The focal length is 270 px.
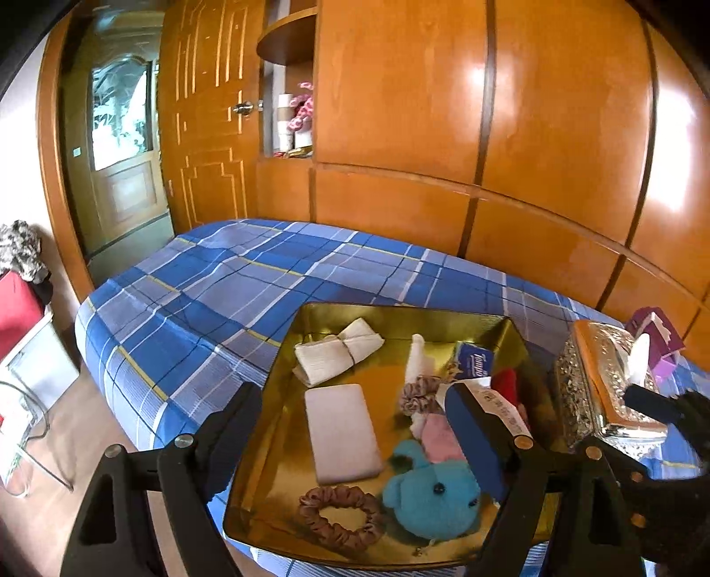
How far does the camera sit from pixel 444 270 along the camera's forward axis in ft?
1.647

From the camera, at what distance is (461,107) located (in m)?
0.390

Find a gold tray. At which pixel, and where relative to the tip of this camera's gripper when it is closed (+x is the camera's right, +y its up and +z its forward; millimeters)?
(306, 324), offset (-58, 17, 215)

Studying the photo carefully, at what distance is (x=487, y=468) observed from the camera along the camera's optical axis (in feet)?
0.220

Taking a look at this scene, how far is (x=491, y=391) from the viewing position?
218 mm

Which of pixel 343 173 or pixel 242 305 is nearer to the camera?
pixel 242 305

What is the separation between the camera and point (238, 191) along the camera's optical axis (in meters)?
1.198

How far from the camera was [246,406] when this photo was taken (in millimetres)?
94

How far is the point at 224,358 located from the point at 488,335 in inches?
13.66

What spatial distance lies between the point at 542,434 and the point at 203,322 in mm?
457

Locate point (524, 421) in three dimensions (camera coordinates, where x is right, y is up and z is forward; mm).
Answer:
(172, -111, 216)

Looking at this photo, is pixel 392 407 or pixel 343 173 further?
pixel 343 173

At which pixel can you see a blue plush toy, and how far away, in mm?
[435,497], 147 mm

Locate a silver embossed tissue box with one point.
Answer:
[608,381]

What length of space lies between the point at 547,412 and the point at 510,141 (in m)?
0.476

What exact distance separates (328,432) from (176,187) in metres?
1.837

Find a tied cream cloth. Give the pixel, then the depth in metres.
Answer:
[337,354], 0.292 metres

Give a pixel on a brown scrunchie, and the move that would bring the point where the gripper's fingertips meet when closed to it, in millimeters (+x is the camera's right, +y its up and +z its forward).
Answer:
[340,517], offset (-10, -139, 50)

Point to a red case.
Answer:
(17,306)

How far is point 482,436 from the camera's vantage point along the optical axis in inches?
2.97

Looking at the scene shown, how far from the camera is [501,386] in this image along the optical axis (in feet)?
0.833

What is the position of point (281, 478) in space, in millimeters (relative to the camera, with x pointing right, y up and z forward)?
(-64, -152, 208)

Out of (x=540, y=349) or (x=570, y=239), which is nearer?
(x=540, y=349)
